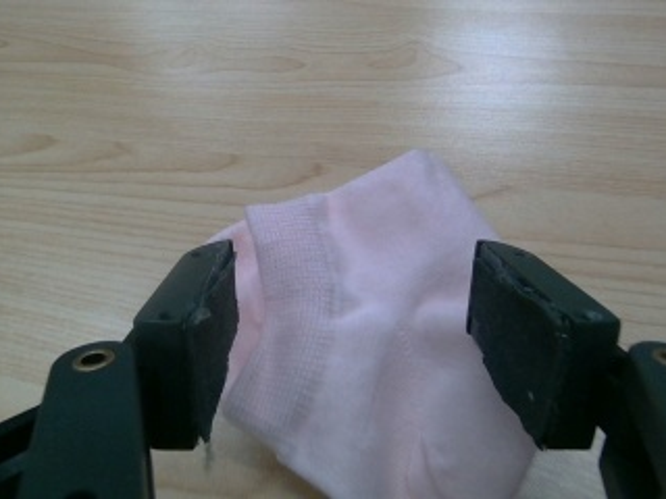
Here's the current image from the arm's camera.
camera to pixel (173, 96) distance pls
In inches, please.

I'd estimate 7.8 in.

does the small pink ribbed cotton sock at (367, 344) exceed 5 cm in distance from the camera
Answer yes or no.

Yes

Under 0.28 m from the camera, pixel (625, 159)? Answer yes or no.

Yes

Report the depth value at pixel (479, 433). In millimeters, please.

The depth is 93 mm.

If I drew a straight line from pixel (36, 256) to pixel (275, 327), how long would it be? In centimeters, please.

That's roughly 10.8 cm.

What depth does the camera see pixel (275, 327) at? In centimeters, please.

I'd estimate 10.5 cm.

